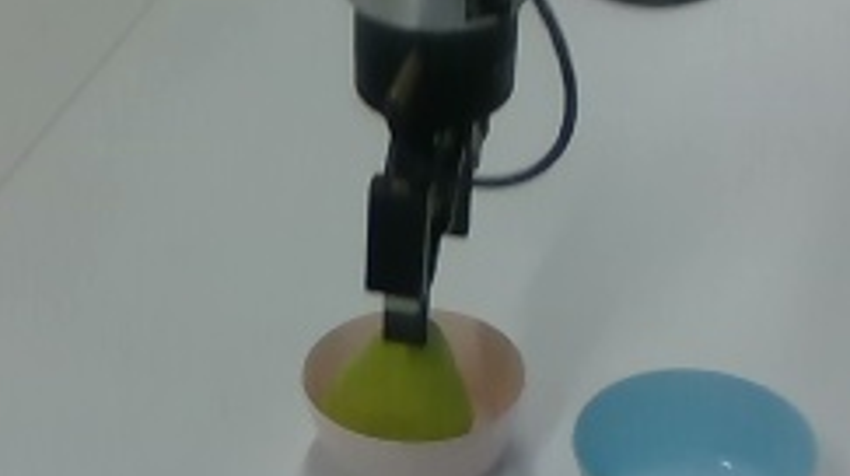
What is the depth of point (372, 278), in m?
0.97
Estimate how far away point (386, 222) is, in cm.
95.6
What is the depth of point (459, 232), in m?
1.09
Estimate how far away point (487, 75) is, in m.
0.95
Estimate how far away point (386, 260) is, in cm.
99.0
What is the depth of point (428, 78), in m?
0.94
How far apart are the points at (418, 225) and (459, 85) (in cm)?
6.5
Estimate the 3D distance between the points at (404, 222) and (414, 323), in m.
0.07
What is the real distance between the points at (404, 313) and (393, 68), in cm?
12.2
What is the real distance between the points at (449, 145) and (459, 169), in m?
0.01
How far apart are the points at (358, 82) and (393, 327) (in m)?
0.12
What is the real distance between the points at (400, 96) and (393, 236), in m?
0.06
